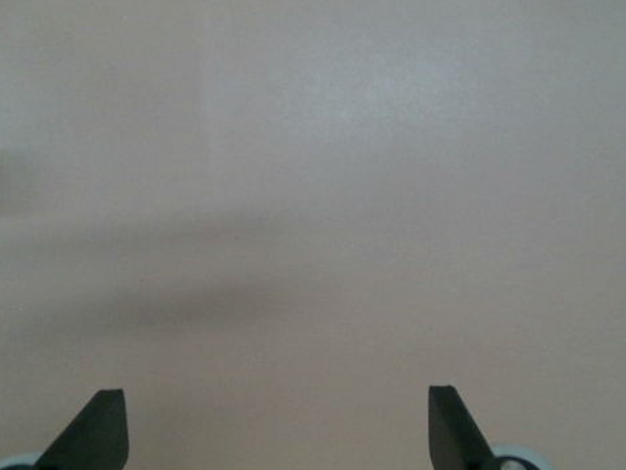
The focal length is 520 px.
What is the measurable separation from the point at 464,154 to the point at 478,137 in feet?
0.086

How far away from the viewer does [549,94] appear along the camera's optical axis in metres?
0.617

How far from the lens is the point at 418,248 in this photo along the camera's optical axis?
647 mm

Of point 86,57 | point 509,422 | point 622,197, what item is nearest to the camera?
point 86,57

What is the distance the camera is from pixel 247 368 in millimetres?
669

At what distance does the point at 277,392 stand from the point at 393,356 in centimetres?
15.7

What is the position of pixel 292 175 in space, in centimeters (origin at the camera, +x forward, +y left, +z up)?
(62.6, 2.5, 7.3)

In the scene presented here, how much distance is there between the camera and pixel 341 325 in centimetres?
66.2

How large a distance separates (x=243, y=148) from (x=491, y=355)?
41.5cm

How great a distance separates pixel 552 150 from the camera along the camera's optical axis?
63.0 cm

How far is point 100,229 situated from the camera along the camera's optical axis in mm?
630

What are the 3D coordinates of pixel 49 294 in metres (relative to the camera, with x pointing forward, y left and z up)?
(0.643, 0.330, -0.074)

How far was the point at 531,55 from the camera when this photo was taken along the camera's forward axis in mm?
608

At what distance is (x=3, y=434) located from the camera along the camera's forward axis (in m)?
0.674

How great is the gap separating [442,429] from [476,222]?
53.9 centimetres

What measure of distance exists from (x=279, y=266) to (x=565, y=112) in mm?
401

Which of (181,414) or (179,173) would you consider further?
(181,414)

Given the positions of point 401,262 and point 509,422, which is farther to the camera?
point 509,422

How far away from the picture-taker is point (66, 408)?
67.1 centimetres

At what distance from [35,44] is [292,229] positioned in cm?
37.4

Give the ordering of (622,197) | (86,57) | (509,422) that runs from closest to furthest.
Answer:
(86,57)
(622,197)
(509,422)

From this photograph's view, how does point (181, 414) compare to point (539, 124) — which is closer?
point (539, 124)

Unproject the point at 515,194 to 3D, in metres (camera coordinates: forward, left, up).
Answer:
(0.638, -0.252, 0.051)
